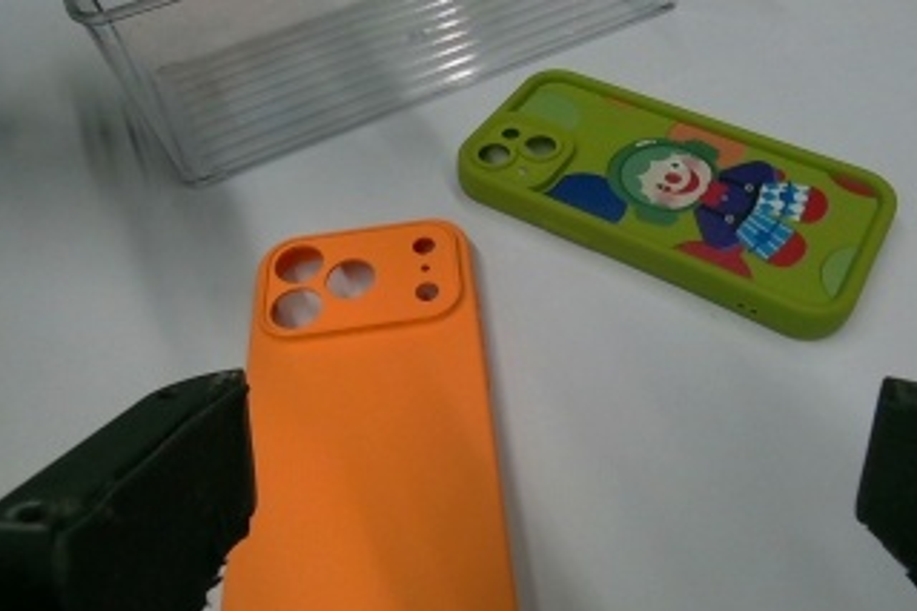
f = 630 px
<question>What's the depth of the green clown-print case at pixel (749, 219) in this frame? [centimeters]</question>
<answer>21.8</answer>
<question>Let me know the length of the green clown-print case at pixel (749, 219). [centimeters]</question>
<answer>15.0</answer>
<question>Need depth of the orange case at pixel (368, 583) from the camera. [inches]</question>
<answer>6.3</answer>
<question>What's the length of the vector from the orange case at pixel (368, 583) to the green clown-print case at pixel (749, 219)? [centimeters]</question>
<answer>17.2</answer>
